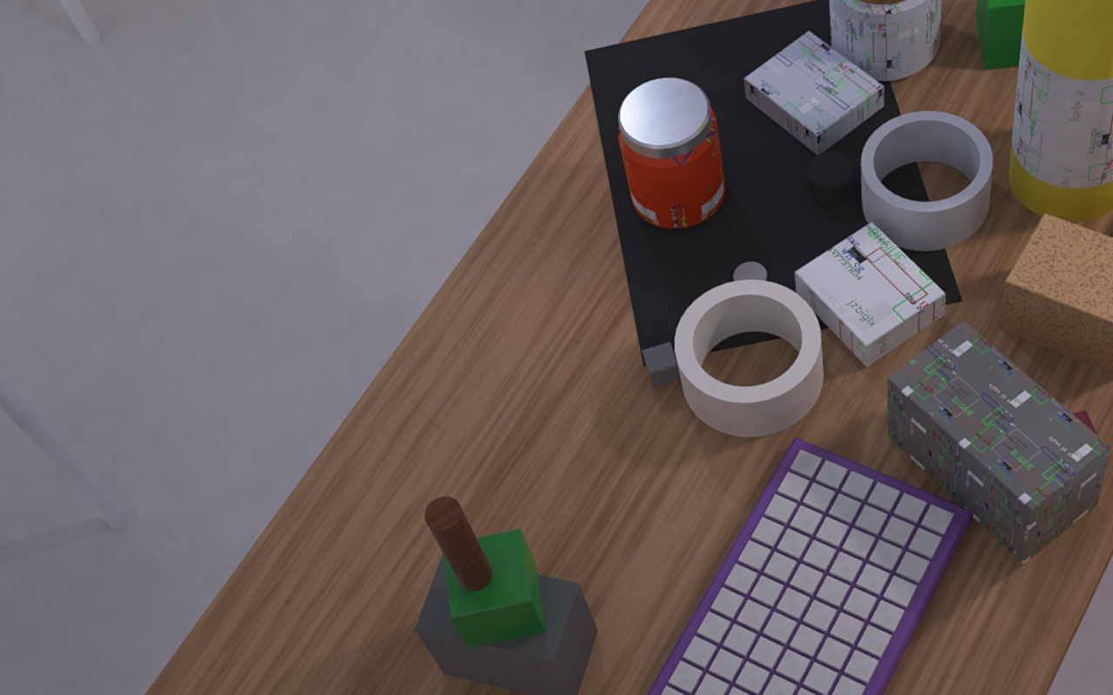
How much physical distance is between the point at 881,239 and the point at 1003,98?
183 millimetres

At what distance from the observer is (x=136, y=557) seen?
2.252 meters

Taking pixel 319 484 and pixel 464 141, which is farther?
pixel 464 141

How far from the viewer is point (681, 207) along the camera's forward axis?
120.0 centimetres

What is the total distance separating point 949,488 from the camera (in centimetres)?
106.4

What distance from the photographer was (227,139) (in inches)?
104.52

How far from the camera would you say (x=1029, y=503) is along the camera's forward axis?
975mm

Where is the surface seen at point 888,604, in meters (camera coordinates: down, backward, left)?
(0.164, -1.021, -0.212)

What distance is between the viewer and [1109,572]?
1992 millimetres

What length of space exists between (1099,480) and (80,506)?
166.7 centimetres

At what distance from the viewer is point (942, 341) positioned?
104.6cm

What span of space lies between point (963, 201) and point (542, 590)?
418mm

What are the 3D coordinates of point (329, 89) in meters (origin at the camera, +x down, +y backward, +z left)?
(-0.433, -2.675, 0.379)

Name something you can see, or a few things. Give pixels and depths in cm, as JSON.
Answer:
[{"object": "coin", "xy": [749, 272], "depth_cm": 119.4}, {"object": "box", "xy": [996, 440], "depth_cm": 100.1}]

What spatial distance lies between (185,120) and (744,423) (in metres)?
1.814

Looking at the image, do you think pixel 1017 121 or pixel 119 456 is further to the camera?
pixel 119 456

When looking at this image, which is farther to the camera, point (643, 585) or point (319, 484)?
point (319, 484)

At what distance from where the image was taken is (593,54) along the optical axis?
1.343m
